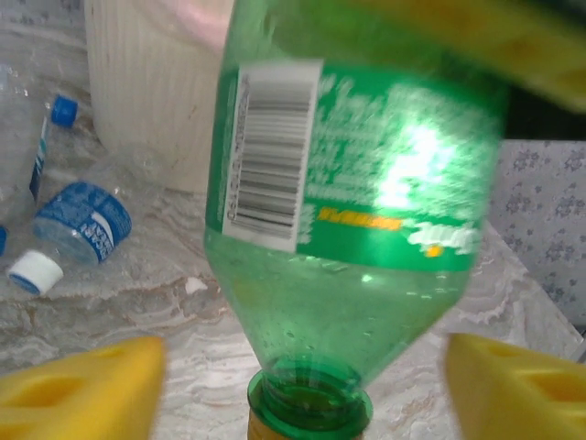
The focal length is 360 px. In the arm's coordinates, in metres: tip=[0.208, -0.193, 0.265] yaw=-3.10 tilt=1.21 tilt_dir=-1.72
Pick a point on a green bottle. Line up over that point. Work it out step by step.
Green bottle: pixel (357, 135)
Where the gripper would land: (302, 355)
Gap right in the image ≈ -0.017 m (measured in the arm's xy plane; from this camera angle, the point appears right of the landing spot)
Gap up in the image ≈ 0.014 m
Image right, in the arm's axes = (cos(yaw), sin(yaw)) = (cos(-3.10), sin(-3.10)) = (-0.999, -0.042)
Image up, in the arm's axes = (-sin(yaw), cos(yaw)) = (0.042, -0.999)
Move = gap right * image right + gap up * image up = -0.017 * (-0.999, -0.042) + 0.014 * (0.042, -0.999) = (0.018, -0.013) m
New position = tip + move = (0.208, -0.193) + (0.018, -0.013) = (0.226, -0.206) m
Distance to move = sqrt(0.018^2 + (-0.013)^2) = 0.022 m
Lined up before moving (within 0.02 m)? 0.022 >= 0.02, so no
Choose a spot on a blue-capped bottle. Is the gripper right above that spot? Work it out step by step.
Blue-capped bottle: pixel (78, 229)
Where the gripper would land: (302, 355)
Gap right in the image ≈ -0.105 m
Gap up in the image ≈ 0.143 m
Image right, in the arm's axes = (cos(yaw), sin(yaw)) = (cos(-3.10), sin(-3.10)) = (-0.999, -0.042)
Image up, in the arm's axes = (-sin(yaw), cos(yaw)) = (0.042, -0.999)
Move = gap right * image right + gap up * image up = -0.105 * (-0.999, -0.042) + 0.143 * (0.042, -0.999) = (0.111, -0.138) m
New position = tip + move = (0.208, -0.193) + (0.111, -0.138) = (0.319, -0.331) m
Distance to move = sqrt(0.111^2 + (-0.138)^2) = 0.177 m
Lined up (within 0.02 m)? 0.177 >= 0.02, so no
